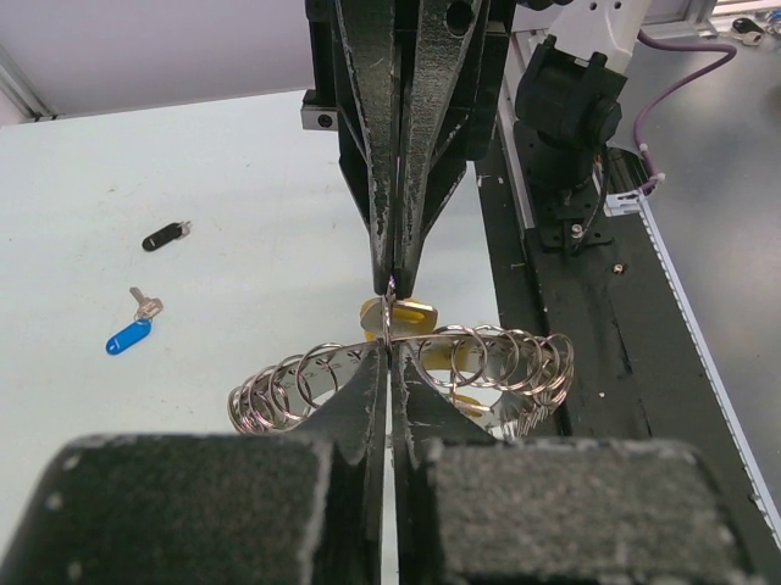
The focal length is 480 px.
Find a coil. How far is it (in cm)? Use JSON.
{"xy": [505, 377], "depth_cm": 17.2}
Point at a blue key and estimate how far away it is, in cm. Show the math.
Position in the image: (137, 329)
Edges: (108, 351), (150, 322)
Span in pixels = sqrt((150 - 108)**2 + (351 - 322)**2) = 51 px
Actual span ~ 4.8 cm
Distance from the camera = focal length * actual span / span in pixels = 480 * 4.8 / 51 = 45.2 cm
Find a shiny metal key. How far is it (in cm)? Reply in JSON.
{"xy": [150, 307], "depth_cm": 49.6}
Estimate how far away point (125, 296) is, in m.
0.511
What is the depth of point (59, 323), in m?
0.501
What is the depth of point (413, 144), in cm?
14.0
